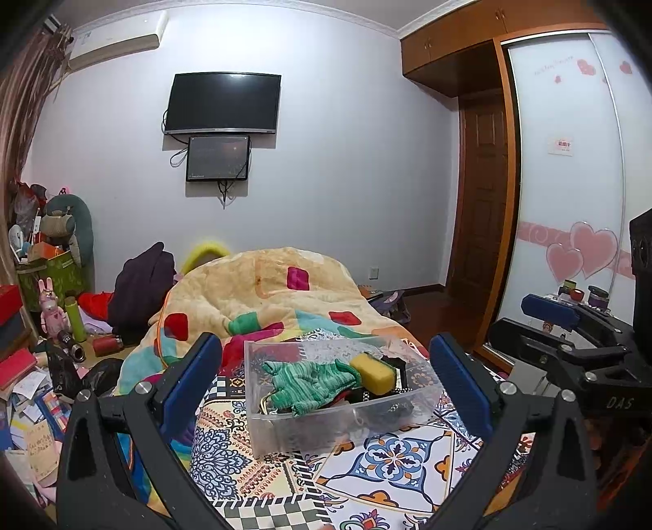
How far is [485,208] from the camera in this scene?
184.7 centimetres

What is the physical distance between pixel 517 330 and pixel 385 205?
77.32 inches

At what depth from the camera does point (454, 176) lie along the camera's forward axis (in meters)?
2.14

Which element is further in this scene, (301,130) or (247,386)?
(301,130)

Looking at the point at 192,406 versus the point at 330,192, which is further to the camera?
the point at 330,192

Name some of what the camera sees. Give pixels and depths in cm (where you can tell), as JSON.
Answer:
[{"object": "clear bin", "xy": [346, 424]}, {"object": "patterned bedspread", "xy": [399, 461], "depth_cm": 22.2}, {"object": "green glove", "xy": [309, 383], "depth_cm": 25.0}]

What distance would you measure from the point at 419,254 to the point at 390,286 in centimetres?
41.7

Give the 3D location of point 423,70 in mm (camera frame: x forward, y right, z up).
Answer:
(1522, 803, 1617)

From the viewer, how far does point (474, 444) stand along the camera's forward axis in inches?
8.95

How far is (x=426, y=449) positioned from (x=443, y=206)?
7.733ft

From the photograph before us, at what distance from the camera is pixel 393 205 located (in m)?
2.00

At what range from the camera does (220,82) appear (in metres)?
1.19

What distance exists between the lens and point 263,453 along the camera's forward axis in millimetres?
220

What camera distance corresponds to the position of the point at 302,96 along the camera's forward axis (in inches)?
58.28

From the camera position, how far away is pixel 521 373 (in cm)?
69.9

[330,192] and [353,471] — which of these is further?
[330,192]

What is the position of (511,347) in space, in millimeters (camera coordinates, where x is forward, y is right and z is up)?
(105, 101, -46)

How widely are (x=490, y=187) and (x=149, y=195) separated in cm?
261.5
